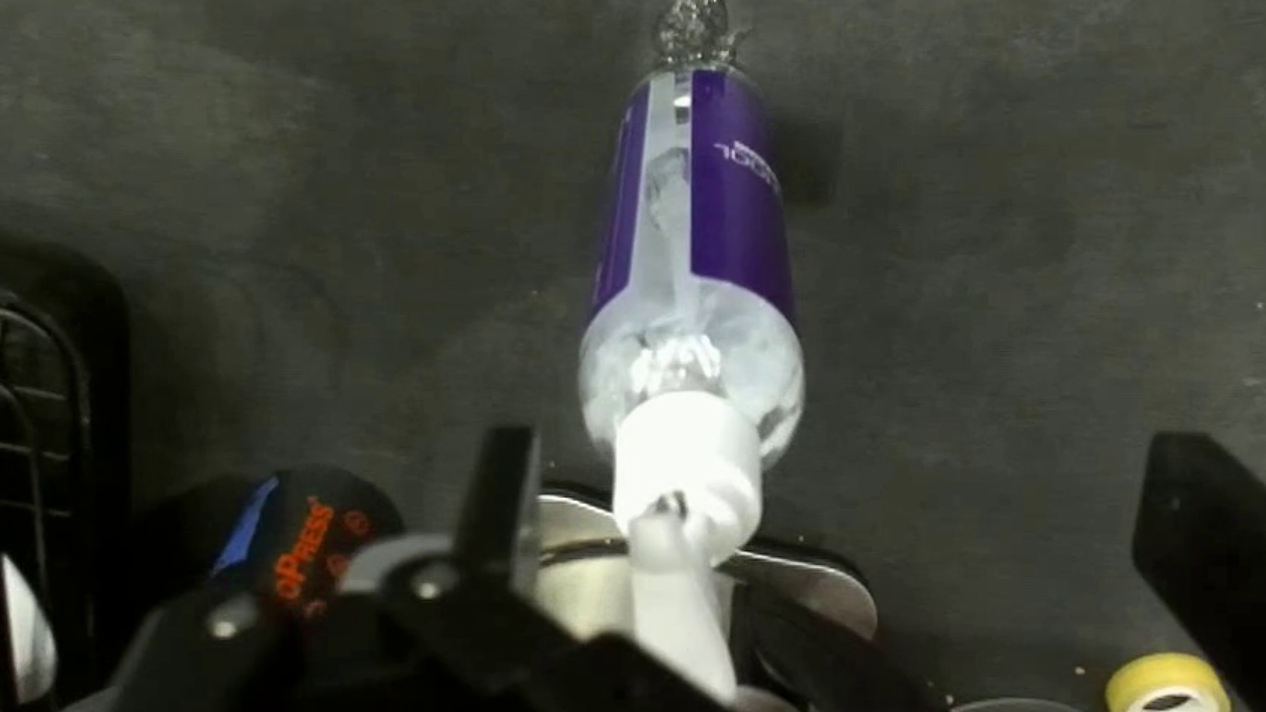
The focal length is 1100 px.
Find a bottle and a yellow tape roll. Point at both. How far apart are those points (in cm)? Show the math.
Bottle: pixel (689, 353), depth ≈ 20.8 cm
Yellow tape roll: pixel (1169, 700), depth ≈ 46.1 cm
Offset across the image ≈ 25.8 cm
Depth offset = 46.1 - 20.8 = 25.3 cm
Total distance = √(offset across the image² + depth offset²) = √(25.8² + 25.3²) = 36.1 cm
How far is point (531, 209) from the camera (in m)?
0.37
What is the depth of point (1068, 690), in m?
0.47
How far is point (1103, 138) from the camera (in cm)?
33.7
